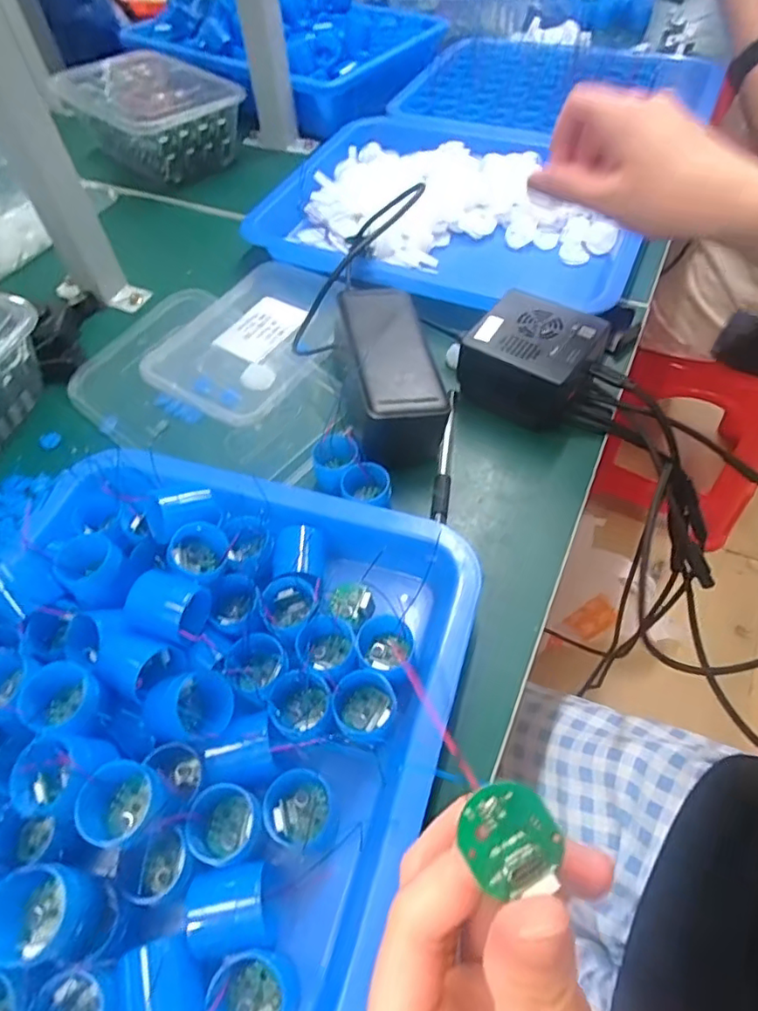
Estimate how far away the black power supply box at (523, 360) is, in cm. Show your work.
Edges: (461, 339), (586, 380)
True size: about 9.2 cm
Size in pixels = sqrt((586 - 461)^2 + (380 - 339)^2) = 132 px
Focal length: about 570 px
Depth = focal length * true size / size in pixels = 570 * 9.2 / 132 = 39.7 cm
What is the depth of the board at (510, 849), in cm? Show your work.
Edges: (507, 781), (507, 902)
True size: about 2.9 cm
Size in pixels = 902 - 781 = 121 px
Depth = focal length * true size / size in pixels = 570 * 2.9 / 121 = 13.7 cm
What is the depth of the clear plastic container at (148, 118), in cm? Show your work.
Edges: (50, 78), (236, 156)
True size: about 22.7 cm
Size in pixels = sqrt((236 - 50)^2 + (156 - 78)^2) = 202 px
Depth = focal length * true size / size in pixels = 570 * 22.7 / 202 = 64.1 cm
